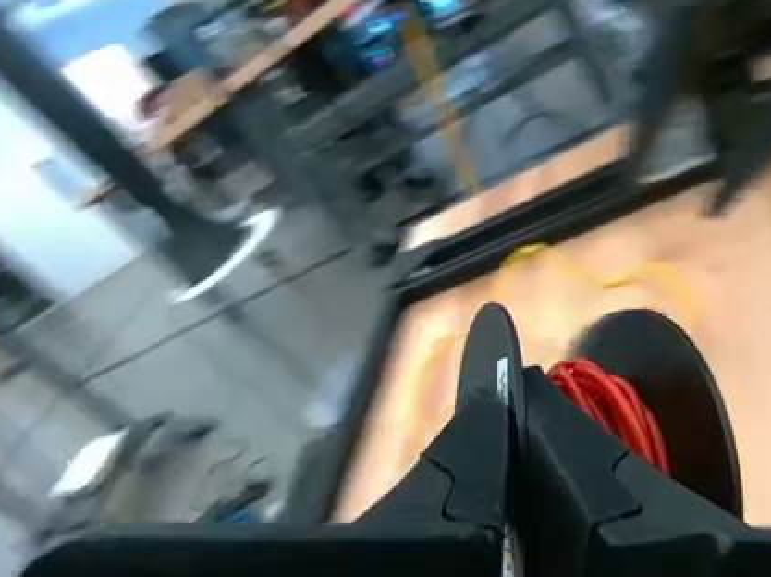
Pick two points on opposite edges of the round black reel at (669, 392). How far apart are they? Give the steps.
Real size ≈ 4.6 cm
Edge pixels: (605, 316), (740, 478)
Size in the image = √((740 - 605)² + (478 - 316)²) = 211 px
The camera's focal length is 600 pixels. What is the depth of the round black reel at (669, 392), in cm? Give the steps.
Distance = focal length · real size / size in the image = 600 · 4.6 / 211 = 13.1 cm
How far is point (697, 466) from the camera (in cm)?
11.4
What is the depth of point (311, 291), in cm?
299.5
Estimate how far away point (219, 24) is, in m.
2.217
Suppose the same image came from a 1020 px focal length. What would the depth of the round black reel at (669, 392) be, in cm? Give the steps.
Distance = focal length · real size / size in the image = 1020 · 4.6 / 211 = 22.2 cm
